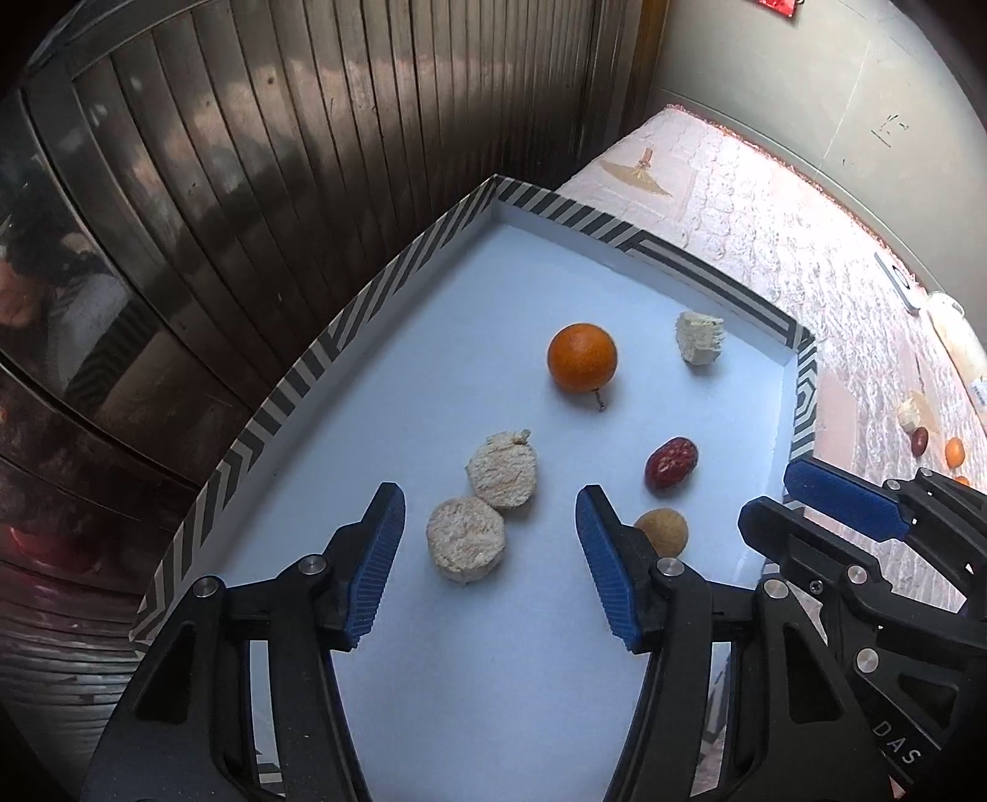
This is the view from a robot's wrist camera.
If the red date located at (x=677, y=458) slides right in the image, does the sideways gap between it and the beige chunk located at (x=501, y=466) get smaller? no
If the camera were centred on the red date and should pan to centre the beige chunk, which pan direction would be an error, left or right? right
